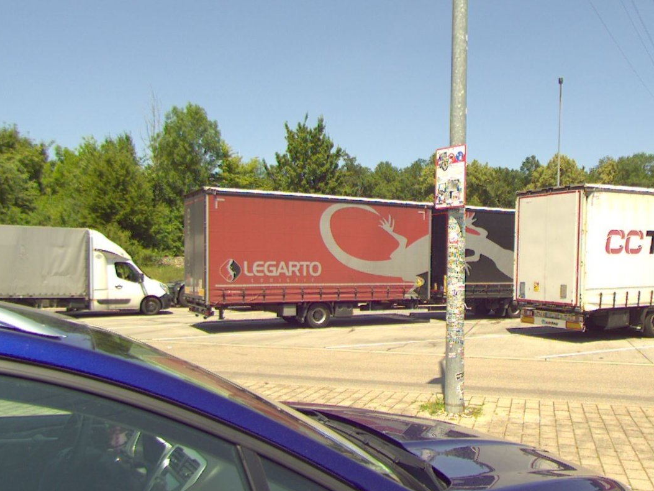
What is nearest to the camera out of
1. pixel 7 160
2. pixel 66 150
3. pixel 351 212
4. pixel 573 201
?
pixel 573 201

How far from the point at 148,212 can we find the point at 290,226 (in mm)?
22390

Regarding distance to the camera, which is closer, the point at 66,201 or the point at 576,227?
the point at 576,227

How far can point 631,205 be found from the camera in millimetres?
16212

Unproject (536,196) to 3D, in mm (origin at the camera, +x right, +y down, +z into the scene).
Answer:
(5843, -1322, 16737)

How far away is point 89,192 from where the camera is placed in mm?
38157

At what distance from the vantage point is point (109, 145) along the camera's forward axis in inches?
1564

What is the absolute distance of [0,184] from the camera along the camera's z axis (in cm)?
4169

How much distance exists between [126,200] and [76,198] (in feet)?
12.8

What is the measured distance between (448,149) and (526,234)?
11.4 meters

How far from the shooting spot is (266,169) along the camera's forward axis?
153 feet

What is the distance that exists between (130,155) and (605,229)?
38790mm

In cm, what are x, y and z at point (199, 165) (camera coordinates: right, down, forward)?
(-841, -503, 4199)

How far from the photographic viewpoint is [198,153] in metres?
42.2

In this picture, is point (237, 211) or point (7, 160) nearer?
point (237, 211)

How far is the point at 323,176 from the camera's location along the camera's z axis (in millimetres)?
45201

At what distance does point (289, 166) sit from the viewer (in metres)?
44.9

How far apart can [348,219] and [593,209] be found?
7.48m

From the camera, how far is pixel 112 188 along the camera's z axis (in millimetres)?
38288

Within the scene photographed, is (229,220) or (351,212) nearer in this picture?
(229,220)

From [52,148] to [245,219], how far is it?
111 feet

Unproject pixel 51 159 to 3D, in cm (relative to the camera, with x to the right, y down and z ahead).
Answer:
(-2090, -621, 4927)

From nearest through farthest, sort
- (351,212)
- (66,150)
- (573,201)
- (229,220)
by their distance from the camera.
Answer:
(573,201) → (229,220) → (351,212) → (66,150)
